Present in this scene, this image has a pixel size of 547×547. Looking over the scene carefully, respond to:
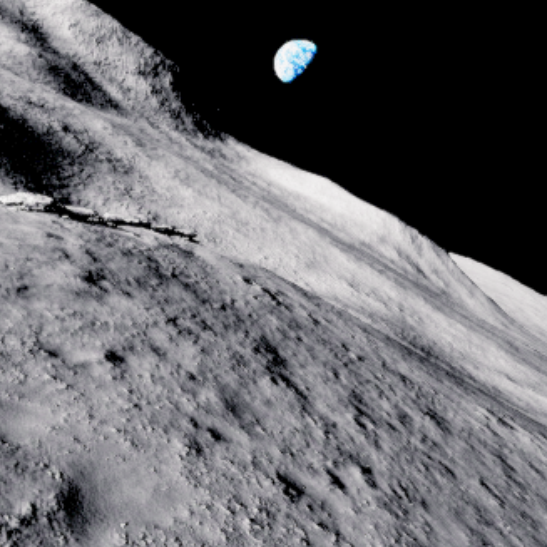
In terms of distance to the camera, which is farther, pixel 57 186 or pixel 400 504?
pixel 57 186

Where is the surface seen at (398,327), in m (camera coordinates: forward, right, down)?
(77.00, 18.91, 8.22)

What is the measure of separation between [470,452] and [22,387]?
1051 cm

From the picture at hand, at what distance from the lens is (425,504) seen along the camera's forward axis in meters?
8.92

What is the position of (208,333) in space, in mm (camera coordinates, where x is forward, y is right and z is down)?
(12879, -1388, 1455)

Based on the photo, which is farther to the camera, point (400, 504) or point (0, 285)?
point (0, 285)

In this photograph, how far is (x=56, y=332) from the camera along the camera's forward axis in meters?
9.38

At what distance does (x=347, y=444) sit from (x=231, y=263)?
1526cm

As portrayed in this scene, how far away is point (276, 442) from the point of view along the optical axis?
881cm

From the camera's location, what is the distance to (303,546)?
251 inches

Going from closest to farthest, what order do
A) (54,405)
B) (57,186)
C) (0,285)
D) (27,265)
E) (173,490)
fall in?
(173,490), (54,405), (0,285), (27,265), (57,186)

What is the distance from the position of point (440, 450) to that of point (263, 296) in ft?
32.3

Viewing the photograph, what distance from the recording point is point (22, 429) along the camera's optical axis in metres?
6.48

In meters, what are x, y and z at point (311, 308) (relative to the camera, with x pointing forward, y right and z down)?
(22.91, 1.80, 1.59)

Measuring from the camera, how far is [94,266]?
14.1m

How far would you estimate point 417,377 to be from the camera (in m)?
19.2

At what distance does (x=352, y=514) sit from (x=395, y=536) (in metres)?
0.72

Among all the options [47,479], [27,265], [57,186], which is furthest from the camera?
[57,186]

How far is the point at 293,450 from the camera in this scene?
877 centimetres

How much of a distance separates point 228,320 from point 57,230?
235 inches

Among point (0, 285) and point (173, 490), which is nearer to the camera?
point (173, 490)

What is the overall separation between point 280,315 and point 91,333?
9284 mm

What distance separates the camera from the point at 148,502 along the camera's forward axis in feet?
19.9
